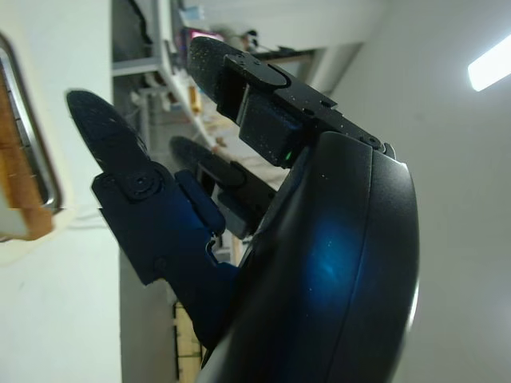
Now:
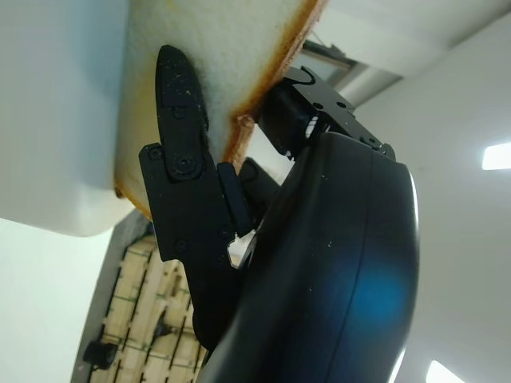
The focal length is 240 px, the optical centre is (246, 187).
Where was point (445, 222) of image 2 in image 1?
[464, 157]
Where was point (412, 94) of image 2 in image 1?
[378, 54]
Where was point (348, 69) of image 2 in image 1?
[310, 58]
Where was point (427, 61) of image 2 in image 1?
[378, 19]
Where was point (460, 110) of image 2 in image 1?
[428, 47]
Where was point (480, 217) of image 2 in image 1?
[495, 138]
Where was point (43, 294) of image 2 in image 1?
[55, 361]
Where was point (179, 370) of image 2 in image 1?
out of view
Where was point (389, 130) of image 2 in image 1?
[372, 95]
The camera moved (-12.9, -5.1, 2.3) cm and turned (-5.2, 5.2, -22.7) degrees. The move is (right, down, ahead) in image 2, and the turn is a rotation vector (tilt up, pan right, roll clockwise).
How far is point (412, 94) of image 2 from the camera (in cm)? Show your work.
Same point in image 1: (378, 54)
Lens distortion: small
Corrected for the turn = (378, 54) rotated by (5.2, -5.2, 22.7) degrees = (400, 91)
Disparity in x = 400 − 412 = -12 px
Pixels from centre = 400 − 246 = 154 px
Depth = (focal length × move right − pixels from centre × move ahead) ÷ disparity = (240 × (-12.9) − 154 × 2.3) ÷ (-12) = (-3096 − 354.2) ÷ (-12) = -3450.2 ÷ (-12) = 287.5 cm
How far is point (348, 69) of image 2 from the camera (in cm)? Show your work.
Same point in image 1: (310, 58)
Lens distortion: small
Corrected for the turn = (310, 58) rotated by (5.2, -5.2, 22.7) degrees = (340, 65)
Disparity in x = 340 − 348 = -8 px, too small to triangulate
Estimated depth ≈ 344.8 cm
